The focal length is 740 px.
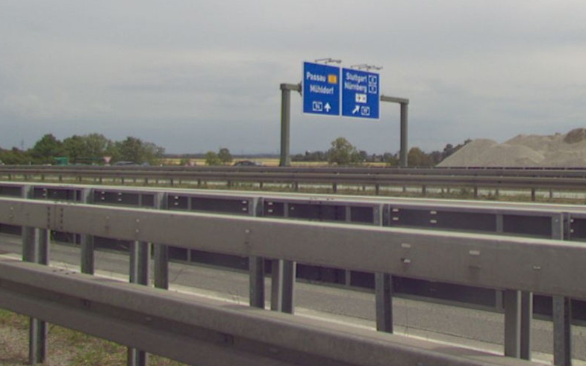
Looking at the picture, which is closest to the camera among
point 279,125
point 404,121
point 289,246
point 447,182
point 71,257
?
point 71,257

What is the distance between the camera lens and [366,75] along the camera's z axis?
207 feet

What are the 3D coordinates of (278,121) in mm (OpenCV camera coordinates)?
(-998, -4533, 56377)

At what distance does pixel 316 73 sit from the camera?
58565mm

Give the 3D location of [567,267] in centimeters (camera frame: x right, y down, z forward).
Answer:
(354, 106, 941)

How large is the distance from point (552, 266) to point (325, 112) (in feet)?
165

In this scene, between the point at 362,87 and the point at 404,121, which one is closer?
the point at 362,87

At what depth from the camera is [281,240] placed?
13.2 meters

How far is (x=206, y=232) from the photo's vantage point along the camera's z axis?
14758 millimetres

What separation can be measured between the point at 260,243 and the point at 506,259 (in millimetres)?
4331

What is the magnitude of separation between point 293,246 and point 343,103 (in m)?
49.7

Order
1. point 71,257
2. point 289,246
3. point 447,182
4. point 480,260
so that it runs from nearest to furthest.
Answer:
1. point 480,260
2. point 71,257
3. point 289,246
4. point 447,182

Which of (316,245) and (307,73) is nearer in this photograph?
(316,245)

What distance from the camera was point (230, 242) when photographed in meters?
13.2

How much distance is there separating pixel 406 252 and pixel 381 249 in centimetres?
40

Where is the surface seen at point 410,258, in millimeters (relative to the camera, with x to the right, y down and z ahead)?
(1684, 1046, 10558)

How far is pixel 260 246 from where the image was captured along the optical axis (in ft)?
40.3

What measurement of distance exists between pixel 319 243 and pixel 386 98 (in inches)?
2140

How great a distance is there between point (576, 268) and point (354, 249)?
141 inches

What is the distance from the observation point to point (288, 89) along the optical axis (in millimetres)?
56575

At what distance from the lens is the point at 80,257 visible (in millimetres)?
11509

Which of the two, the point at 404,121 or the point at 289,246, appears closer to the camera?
the point at 289,246

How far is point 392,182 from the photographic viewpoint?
25190mm
